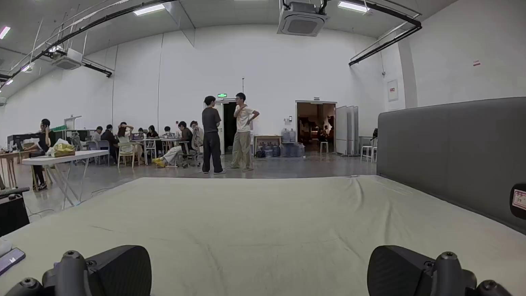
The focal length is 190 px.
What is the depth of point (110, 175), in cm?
354.6
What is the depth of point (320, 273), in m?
0.40
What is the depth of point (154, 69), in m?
6.82
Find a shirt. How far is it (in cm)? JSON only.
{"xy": [210, 118], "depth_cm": 374.6}
